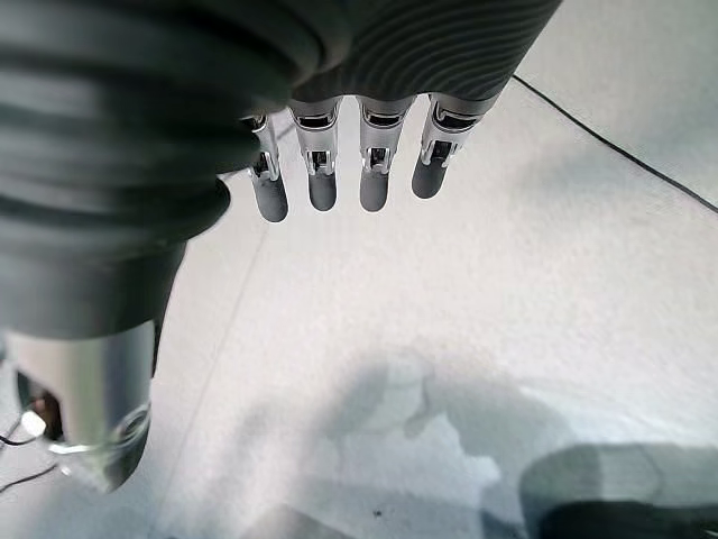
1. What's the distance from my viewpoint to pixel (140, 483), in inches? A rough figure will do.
23 inches
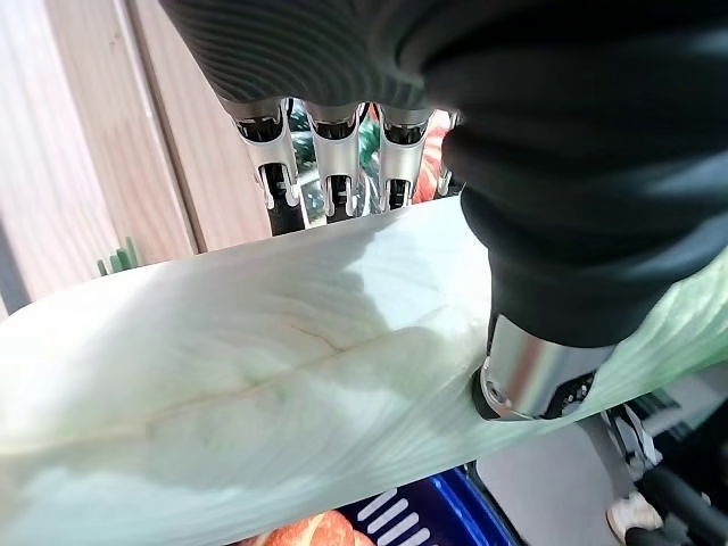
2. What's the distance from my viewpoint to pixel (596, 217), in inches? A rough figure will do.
2 inches
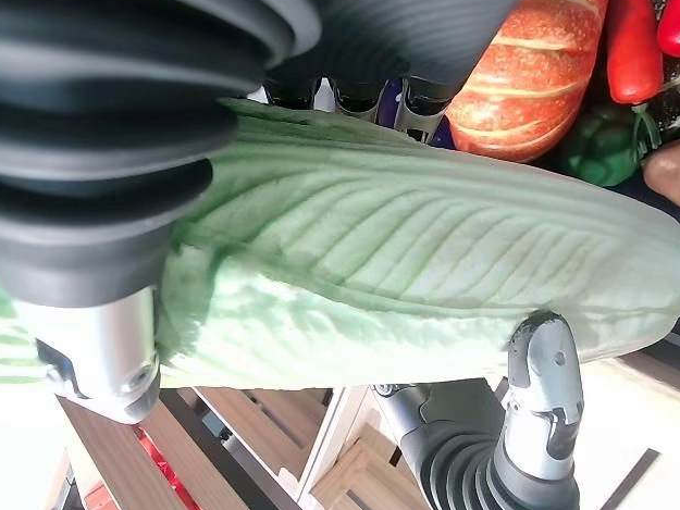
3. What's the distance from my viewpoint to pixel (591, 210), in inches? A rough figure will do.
5 inches
